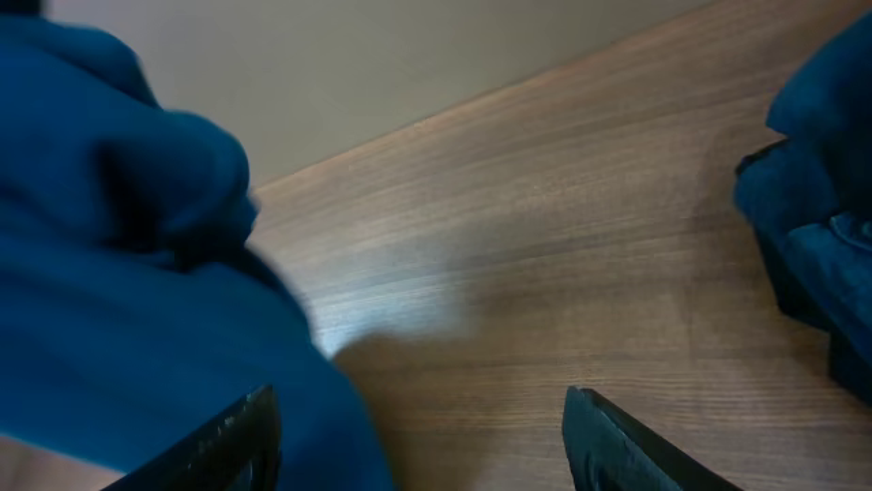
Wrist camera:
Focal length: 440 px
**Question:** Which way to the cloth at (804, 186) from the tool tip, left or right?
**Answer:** right

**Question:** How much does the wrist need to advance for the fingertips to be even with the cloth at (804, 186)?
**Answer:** 17.3 centimetres

